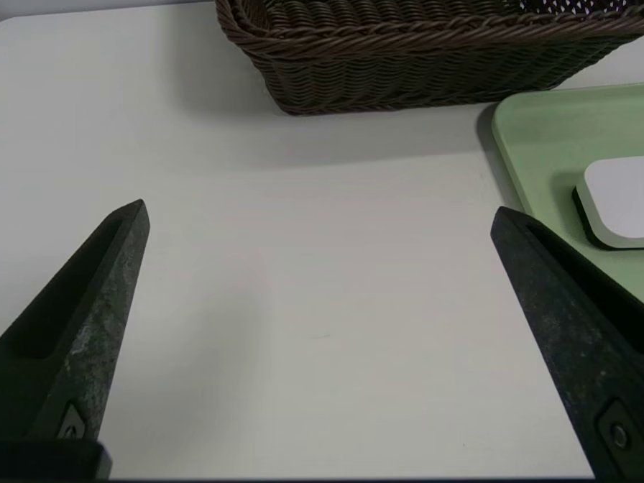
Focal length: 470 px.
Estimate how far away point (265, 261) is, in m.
0.308
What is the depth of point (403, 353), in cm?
27.5
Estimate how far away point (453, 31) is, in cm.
26.8
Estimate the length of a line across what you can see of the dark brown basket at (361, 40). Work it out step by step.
Real span ≈ 24.6 cm
Opposite edges: (233, 42), (625, 42)
Span in the image = 625 − 233 = 392 px
